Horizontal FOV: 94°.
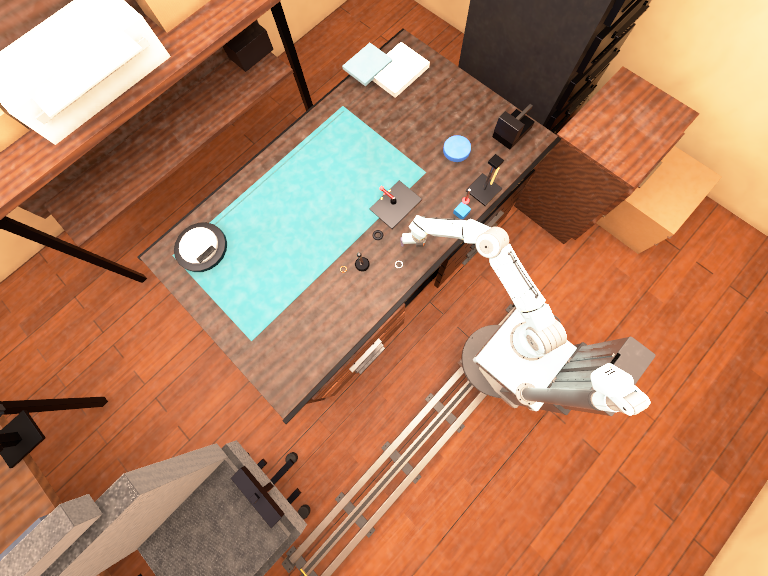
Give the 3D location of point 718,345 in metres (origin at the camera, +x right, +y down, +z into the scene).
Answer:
(2.225, 0.382, 2.366)

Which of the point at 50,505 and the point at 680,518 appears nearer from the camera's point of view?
the point at 50,505

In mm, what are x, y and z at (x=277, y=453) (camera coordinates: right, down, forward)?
(-694, 1079, 2319)

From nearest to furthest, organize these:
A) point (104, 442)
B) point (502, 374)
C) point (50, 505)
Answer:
point (502, 374) → point (50, 505) → point (104, 442)

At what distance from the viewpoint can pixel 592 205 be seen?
6.949 ft

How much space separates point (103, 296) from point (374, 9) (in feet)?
10.99

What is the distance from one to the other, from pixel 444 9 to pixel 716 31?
6.605ft

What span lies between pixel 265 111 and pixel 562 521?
145.00 inches

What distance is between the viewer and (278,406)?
1575mm

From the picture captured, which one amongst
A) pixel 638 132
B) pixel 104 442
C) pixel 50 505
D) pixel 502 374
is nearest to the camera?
pixel 502 374

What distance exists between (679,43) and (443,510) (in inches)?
123.52

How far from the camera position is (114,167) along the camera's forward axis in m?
2.20

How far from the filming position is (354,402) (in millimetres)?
2379

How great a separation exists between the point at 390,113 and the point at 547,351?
146.3cm

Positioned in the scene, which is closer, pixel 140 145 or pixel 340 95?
pixel 340 95

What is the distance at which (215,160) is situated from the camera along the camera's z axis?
2918 millimetres

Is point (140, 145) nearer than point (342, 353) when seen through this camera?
No

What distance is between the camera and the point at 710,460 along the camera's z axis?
2194 mm

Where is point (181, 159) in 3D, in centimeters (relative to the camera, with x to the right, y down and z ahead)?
(-124.7, -79.2, 219.1)

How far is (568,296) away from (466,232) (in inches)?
60.48

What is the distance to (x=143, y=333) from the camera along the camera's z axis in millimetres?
2569

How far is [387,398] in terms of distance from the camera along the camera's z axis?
2.38 meters

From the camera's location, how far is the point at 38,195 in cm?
209.9
